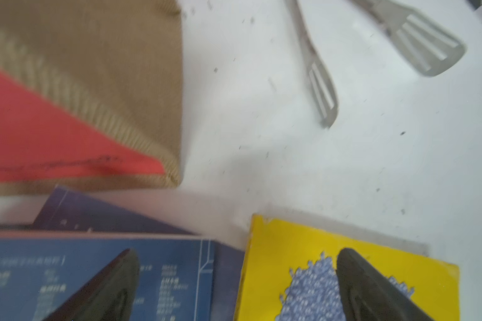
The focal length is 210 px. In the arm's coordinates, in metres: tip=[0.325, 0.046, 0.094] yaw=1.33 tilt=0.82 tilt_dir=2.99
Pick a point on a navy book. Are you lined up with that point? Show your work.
Navy book: pixel (23, 283)
Spot straight below the gripper: (230, 242)
Gap right in the image ~ -0.104 m
Gap up in the image ~ -0.015 m
Image right, in the arm's axes = (cos(yaw), sin(yaw)) = (cos(1.33), sin(1.33)) = (0.238, 0.971)
Image up, in the arm's axes = (-sin(yaw), cos(yaw)) = (-0.971, 0.238)
Move = gap right * image right + gap up * image up = -0.104 * (0.238, 0.971) + (-0.015) * (-0.971, 0.238) = (-0.010, -0.105) m
Target = tip + move = (0.325, 0.046) + (-0.010, -0.105) = (0.315, -0.059) m
Distance to move = sqrt((-0.010)**2 + (-0.105)**2) = 0.105 m
Lined up (within 0.02 m)? 0.105 >= 0.02, so no
